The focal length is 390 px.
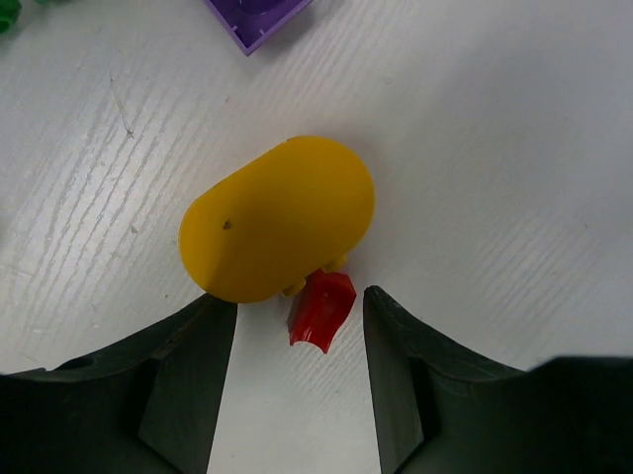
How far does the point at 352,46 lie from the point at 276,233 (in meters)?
0.071

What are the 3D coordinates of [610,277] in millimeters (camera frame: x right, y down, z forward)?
(129, 15, 165)

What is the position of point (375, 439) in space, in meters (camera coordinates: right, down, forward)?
(0.029, 0.093, 0.181)

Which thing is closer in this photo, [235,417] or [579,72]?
[579,72]

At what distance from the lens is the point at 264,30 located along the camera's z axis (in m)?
0.110

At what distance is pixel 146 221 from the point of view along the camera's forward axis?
0.472 ft

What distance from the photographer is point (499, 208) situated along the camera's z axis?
153 mm

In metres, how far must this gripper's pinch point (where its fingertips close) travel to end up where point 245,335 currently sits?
0.033

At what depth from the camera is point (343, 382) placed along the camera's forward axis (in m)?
0.170

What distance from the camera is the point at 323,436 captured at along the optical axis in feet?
0.585

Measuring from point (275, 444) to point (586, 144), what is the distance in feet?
0.598

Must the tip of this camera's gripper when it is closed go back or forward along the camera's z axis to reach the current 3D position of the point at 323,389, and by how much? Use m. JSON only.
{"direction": "forward", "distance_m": 0.021}

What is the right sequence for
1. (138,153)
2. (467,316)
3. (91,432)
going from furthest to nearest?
1. (467,316)
2. (138,153)
3. (91,432)

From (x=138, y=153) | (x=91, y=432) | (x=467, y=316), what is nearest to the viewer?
(x=91, y=432)

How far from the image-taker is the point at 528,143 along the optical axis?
14.6 cm

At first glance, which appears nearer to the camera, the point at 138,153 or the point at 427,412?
the point at 427,412

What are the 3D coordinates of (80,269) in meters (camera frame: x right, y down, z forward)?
(-0.089, 0.010, 0.147)

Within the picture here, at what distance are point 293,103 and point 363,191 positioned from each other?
45mm

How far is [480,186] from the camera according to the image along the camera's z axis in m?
0.149

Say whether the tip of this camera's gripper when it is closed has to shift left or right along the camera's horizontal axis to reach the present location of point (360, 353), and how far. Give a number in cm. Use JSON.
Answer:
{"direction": "right", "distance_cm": 2.6}

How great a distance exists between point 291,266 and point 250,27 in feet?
0.232

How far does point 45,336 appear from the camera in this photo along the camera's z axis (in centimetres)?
15.4

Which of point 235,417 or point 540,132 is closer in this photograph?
point 540,132

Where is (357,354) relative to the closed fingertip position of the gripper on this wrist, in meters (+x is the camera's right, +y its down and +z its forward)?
(0.025, 0.031, 0.017)

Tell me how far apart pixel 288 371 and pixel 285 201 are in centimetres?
8.6

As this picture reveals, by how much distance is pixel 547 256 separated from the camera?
16.0cm

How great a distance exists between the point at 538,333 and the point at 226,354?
0.445 ft
